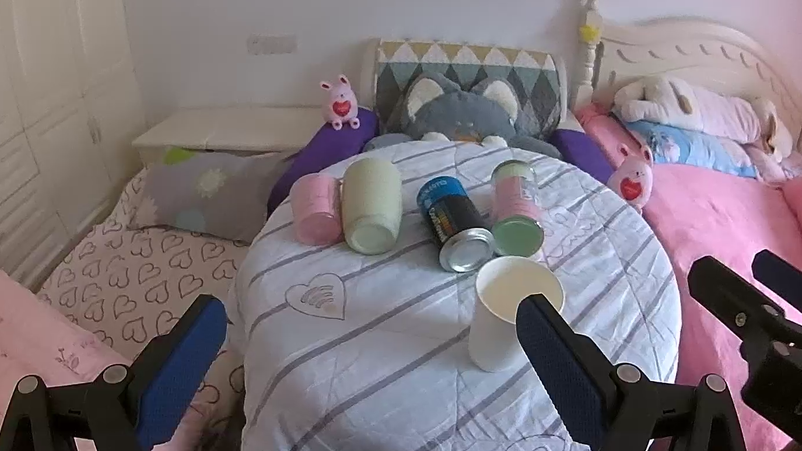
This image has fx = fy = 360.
For a vector drawn from the pink cup @ (317, 193) to the white paper cup @ (504, 280) in image coordinates, does its horizontal component point right or left?
a: right
b: left
=> a
A crop window is centered on the white paper cup @ (504, 280). To re-center it on the pink cup @ (317, 193), which way should it slide, right or left?
a: right
b: left
=> b
If a robot cleared objects in order of distance from the camera, nearest first, would the white paper cup @ (504, 280) be cleared before the pink cup @ (317, 193)?
a: no
b: yes
=> b
If you read the image row by row starting at the bottom edge, which of the white paper cup @ (504, 280) or the pink cup @ (317, 193) comes up first?
a: the pink cup
b: the white paper cup
=> b
